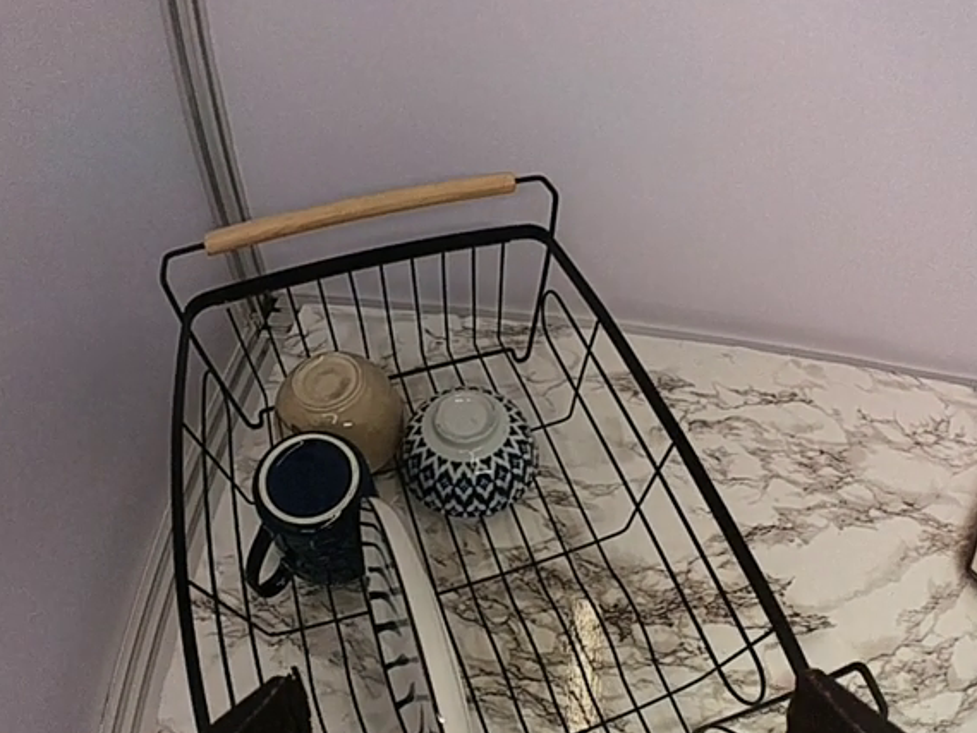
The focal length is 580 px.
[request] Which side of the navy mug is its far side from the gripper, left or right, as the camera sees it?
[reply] left
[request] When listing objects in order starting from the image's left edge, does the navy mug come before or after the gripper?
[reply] before
